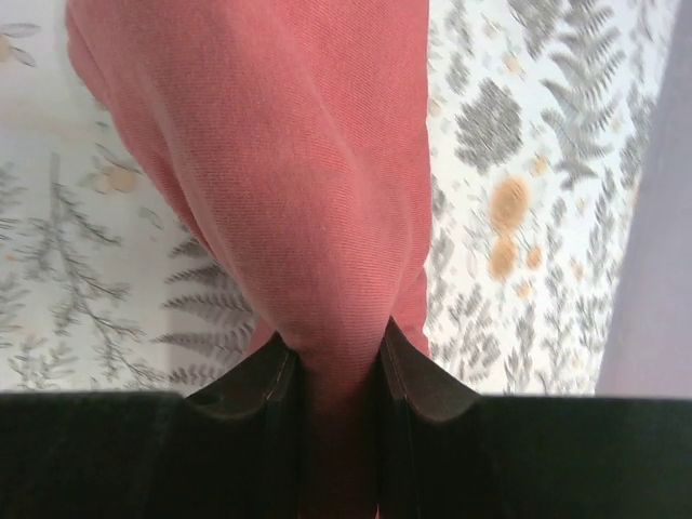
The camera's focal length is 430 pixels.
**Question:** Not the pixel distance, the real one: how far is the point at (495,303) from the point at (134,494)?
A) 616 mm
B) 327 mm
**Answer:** B) 327 mm

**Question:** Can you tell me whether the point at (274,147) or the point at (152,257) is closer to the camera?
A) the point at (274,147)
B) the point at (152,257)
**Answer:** A) the point at (274,147)

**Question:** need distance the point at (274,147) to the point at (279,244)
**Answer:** 21 mm

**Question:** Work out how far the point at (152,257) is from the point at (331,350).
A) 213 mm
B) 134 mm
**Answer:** B) 134 mm

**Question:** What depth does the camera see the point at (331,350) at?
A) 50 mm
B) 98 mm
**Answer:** B) 98 mm

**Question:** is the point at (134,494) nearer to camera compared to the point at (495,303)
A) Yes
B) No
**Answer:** A) Yes

